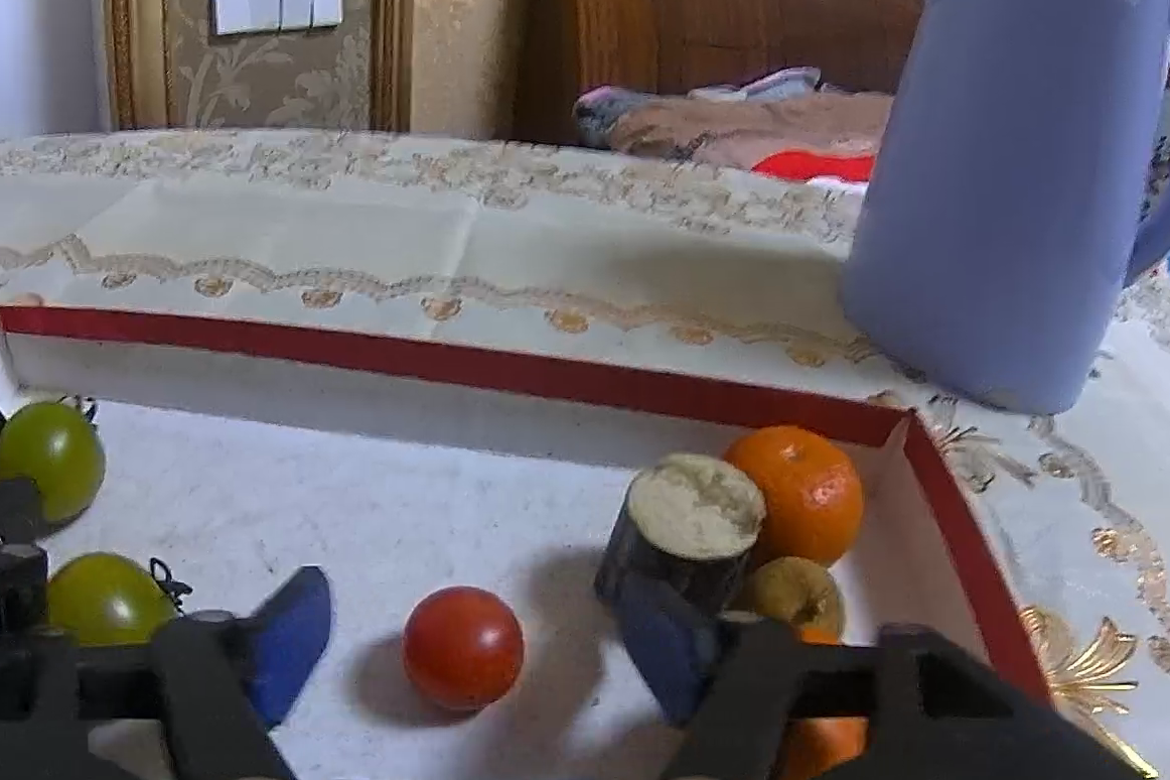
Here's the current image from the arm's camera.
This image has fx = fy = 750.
Input: Does `assert z(the brownish fruit seen at column 790, row 593) <= z(the blue jug)` pass, with z the distance along the camera's optical axis?
Output: yes
Input: Would it be wrong to deny that the orange seen at column 795, row 494 is to the right of the red tomato seen at column 463, row 648, from the camera's perspective?
Output: yes
Input: Of the two ends of the x-interval covering the blue jug and the brownish fruit seen at column 790, row 593, which, right or left, is set by the brownish fruit seen at column 790, row 593?
Output: left
Input: If the brownish fruit seen at column 790, row 593 were in the middle of the frame, which direction, right or left, would the camera turn to put the blue jug there instead?
Output: right
Input: Pushing the orange seen at column 795, row 494 away from the red tomato seen at column 463, row 648: left or right, camera view?
Output: right
Input: Ranking the objects by how close they appear to the image's bottom edge, closest first, does the blue jug rank above the brownish fruit seen at column 790, row 593?
Output: no
